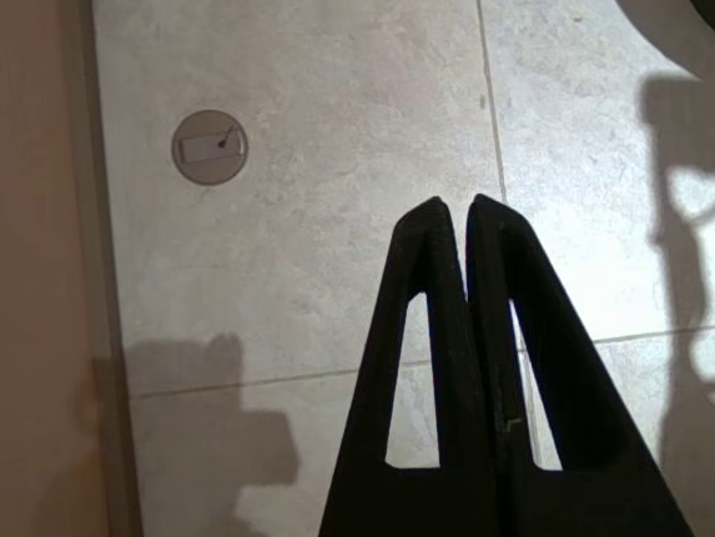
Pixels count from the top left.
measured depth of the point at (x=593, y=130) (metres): 0.626
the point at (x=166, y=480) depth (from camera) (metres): 0.610
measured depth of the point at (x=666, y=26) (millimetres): 632
